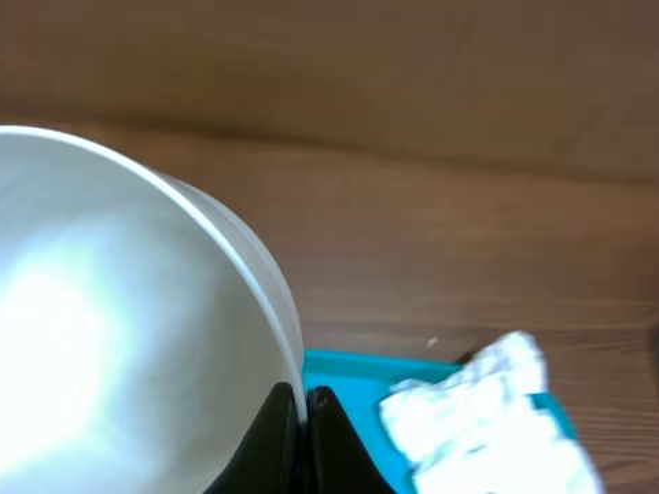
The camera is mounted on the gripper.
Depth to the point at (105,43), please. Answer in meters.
0.303
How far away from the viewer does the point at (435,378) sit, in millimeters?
320
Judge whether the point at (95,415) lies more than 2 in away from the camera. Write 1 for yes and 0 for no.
1
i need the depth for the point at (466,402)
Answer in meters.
0.290
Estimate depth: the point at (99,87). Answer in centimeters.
34.0
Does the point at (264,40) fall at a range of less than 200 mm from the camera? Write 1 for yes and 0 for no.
0
